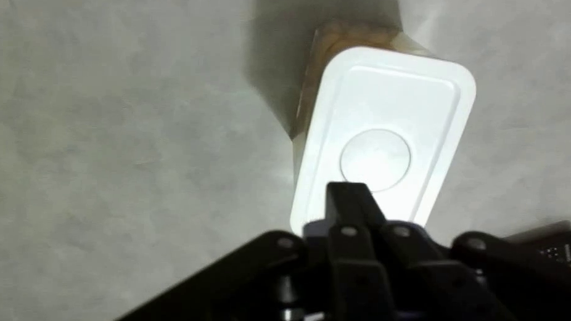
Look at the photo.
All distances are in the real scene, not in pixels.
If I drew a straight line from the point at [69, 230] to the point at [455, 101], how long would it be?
47.9 cm
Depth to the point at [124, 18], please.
44.5 cm
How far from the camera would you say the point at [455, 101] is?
31.4 cm
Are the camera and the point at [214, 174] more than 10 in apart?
Yes
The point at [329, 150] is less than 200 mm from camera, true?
No
